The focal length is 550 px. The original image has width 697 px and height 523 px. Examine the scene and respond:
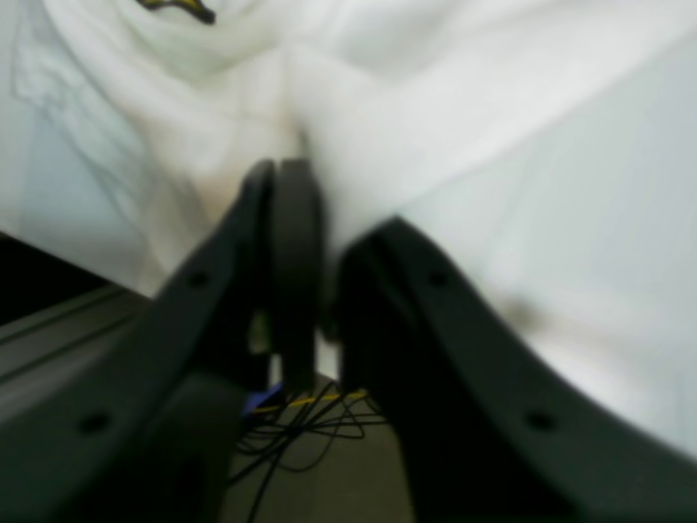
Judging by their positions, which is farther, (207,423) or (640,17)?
(640,17)

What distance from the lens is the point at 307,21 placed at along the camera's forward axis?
145mm

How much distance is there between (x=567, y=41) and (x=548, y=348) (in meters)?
0.09

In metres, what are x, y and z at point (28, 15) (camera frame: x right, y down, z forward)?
(-0.130, -0.100, 0.208)

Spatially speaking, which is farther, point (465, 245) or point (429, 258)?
point (465, 245)

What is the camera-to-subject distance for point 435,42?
12.9cm

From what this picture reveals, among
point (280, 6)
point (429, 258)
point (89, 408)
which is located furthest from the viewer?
point (280, 6)

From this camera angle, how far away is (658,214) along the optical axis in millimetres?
142

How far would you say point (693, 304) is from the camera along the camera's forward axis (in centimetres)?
14.5

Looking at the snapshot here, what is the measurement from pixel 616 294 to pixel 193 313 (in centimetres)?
12.0

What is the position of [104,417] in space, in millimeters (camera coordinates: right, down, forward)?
(-27, 17, 61)

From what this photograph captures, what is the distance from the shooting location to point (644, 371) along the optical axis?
0.15 m

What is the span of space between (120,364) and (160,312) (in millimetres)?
11

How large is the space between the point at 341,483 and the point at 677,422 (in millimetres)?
933

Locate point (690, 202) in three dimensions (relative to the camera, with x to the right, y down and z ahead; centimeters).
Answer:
(8.4, -1.5, 13.8)

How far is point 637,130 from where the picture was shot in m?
0.14

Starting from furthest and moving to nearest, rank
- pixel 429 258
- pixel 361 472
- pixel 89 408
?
pixel 361 472, pixel 429 258, pixel 89 408

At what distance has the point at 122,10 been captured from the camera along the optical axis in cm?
16.9

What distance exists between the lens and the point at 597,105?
0.14 m

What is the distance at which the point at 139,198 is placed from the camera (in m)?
0.18

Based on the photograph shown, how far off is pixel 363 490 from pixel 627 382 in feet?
3.03

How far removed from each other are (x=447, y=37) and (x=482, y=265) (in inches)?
2.66

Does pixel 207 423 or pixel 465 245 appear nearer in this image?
pixel 207 423
